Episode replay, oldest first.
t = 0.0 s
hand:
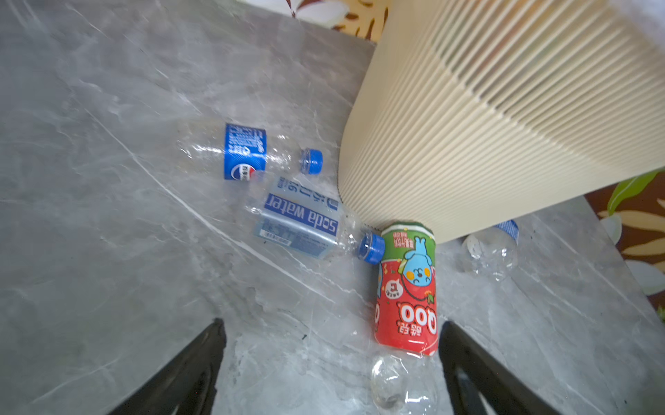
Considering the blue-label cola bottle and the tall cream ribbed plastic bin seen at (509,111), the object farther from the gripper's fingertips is the blue-label cola bottle.
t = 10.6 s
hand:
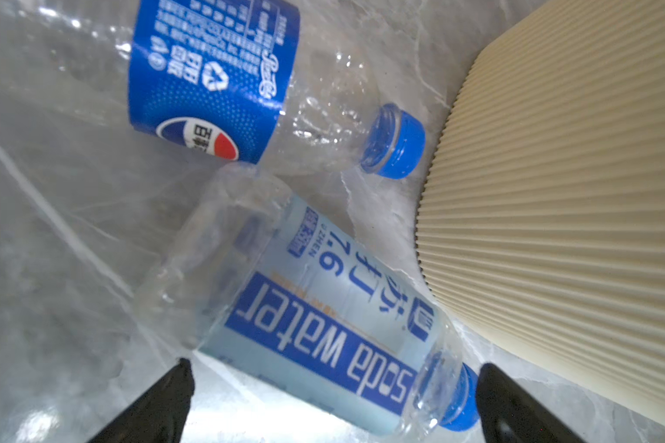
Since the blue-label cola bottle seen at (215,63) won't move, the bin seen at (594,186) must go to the left in the image to meet it.
